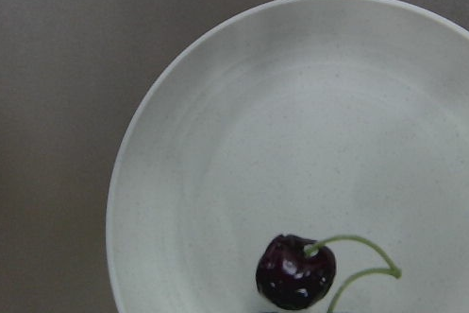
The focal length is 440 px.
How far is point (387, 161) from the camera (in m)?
0.21
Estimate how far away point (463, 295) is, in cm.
18.7
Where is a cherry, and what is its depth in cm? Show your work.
Location: (294, 278)
Opposite edges: (277, 306), (312, 240)
Apparent span = sqrt((312 - 277)^2 + (306 - 240)^2) = 75 px
Physical span: about 2.7 cm
Distance = focal length * physical span / apparent span = 440 * 2.7 / 75 = 15.8 cm
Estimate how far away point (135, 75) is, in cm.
24.9
